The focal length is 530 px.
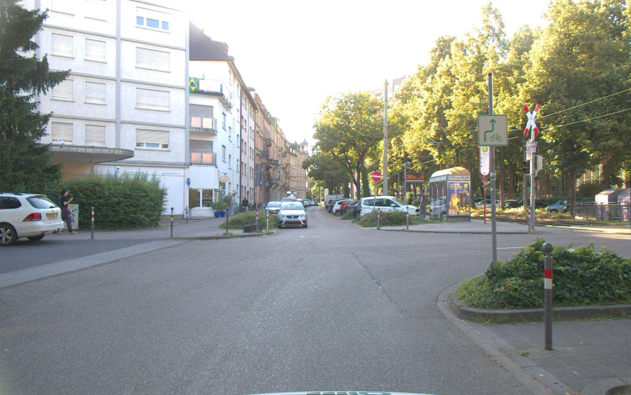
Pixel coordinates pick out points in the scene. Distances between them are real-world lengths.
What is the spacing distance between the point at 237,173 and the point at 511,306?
181 ft

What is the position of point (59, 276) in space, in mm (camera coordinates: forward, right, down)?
(10868, -5341, 1607)

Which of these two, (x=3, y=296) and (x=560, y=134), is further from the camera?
(x=560, y=134)

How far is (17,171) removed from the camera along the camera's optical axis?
70.8ft

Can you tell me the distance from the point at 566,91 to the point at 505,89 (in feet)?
18.2

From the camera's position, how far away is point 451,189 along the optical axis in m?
29.8

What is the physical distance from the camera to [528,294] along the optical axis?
6766 millimetres

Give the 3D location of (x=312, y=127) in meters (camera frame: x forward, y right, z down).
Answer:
(53.85, -0.86, -6.40)

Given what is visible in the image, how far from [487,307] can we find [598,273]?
1584 mm

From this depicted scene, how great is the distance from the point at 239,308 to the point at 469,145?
47537mm

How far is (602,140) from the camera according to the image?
33163 mm

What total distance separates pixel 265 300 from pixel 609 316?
4.50 metres

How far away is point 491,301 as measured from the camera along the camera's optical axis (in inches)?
269

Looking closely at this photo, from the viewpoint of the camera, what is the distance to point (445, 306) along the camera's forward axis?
24.6 ft

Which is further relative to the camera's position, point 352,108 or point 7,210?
point 352,108

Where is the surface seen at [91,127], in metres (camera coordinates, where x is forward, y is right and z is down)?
(37.97, -16.40, -4.54)

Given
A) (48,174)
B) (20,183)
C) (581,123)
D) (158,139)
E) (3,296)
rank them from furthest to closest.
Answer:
1. (158,139)
2. (581,123)
3. (48,174)
4. (20,183)
5. (3,296)

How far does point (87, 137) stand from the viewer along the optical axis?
1489 inches

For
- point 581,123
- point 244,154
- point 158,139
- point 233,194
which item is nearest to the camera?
point 581,123

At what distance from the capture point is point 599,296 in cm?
685

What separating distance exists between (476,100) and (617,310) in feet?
134

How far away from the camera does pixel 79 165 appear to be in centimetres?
3733

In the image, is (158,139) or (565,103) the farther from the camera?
(158,139)
